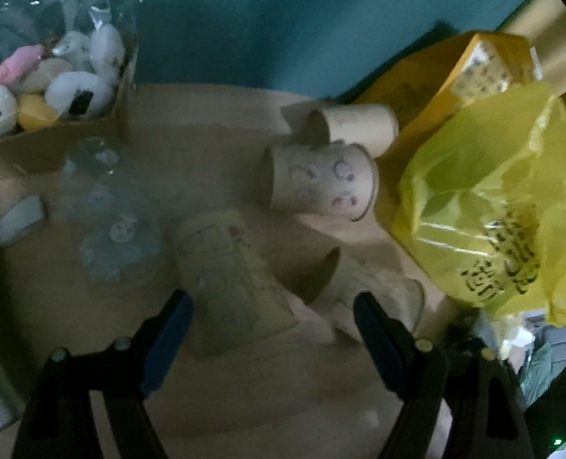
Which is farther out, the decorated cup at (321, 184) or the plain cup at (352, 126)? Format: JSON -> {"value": "plain cup"}
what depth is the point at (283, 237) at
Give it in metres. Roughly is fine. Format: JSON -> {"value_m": 0.22}
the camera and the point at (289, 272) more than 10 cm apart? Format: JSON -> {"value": true}
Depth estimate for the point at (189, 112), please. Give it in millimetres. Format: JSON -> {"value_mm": 226}
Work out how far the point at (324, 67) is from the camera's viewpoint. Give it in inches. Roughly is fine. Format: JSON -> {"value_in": 10}
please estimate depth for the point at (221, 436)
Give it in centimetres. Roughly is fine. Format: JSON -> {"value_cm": 14}
